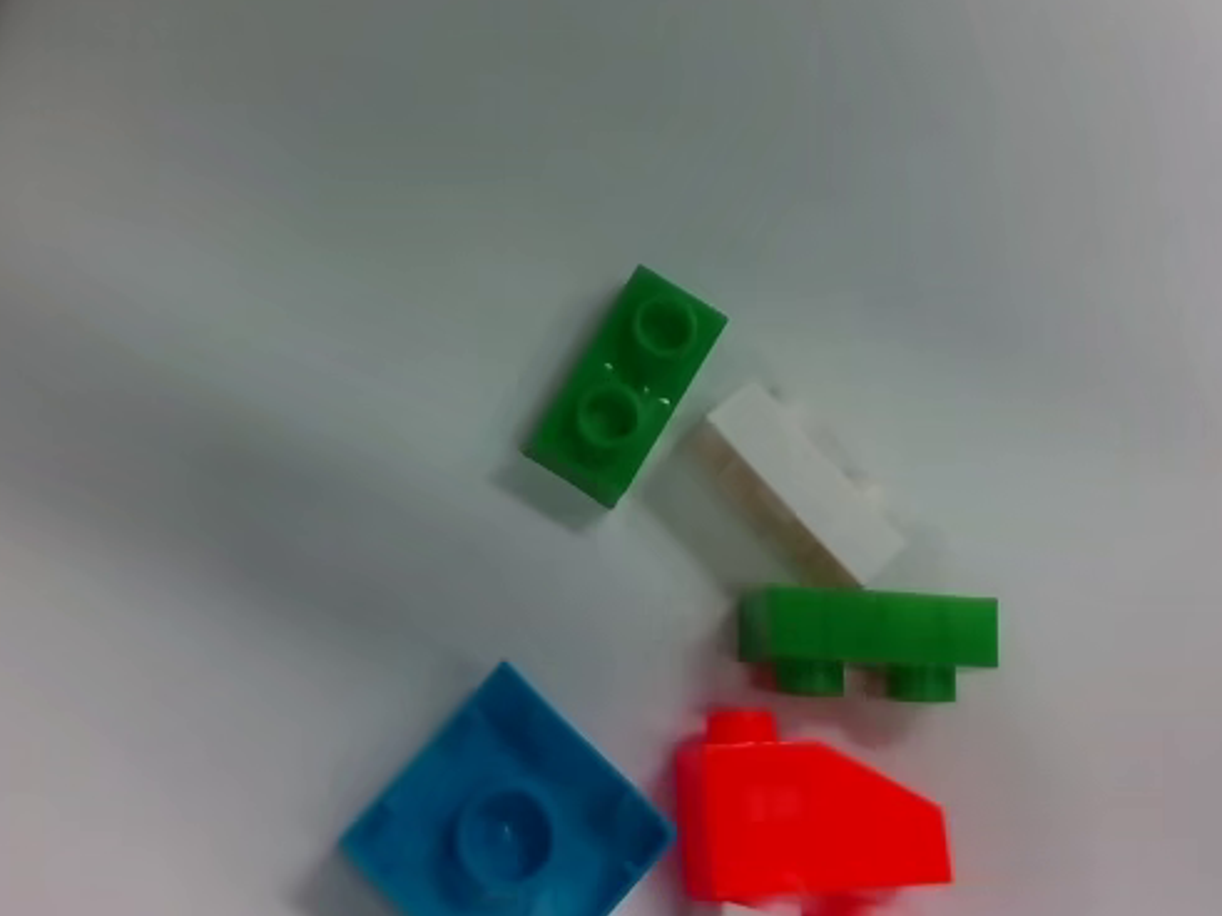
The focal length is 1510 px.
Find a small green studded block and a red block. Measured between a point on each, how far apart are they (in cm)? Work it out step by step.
Small green studded block: pixel (807, 633), depth ≈ 20.2 cm
Red block: pixel (795, 820), depth ≈ 19.6 cm
Gap in the image plane ≈ 2.3 cm
Depth gap = 20.2 - 19.6 = 0.6 cm
Distance = sqrt(gap in the image plane^2 + depth gap^2) = sqrt(2.3^2 + 0.6^2) = 2.4 cm
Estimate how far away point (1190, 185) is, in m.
0.24
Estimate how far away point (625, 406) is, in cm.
20.9
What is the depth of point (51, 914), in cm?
19.5
